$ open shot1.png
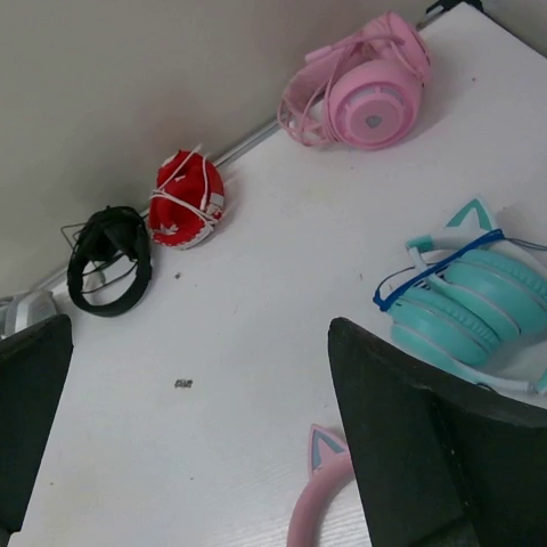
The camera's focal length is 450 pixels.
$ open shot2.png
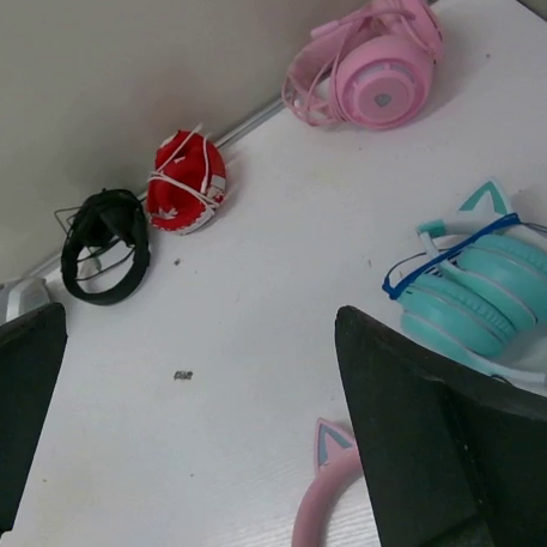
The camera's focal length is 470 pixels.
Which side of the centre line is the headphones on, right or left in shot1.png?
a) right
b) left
a
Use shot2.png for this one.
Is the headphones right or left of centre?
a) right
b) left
a
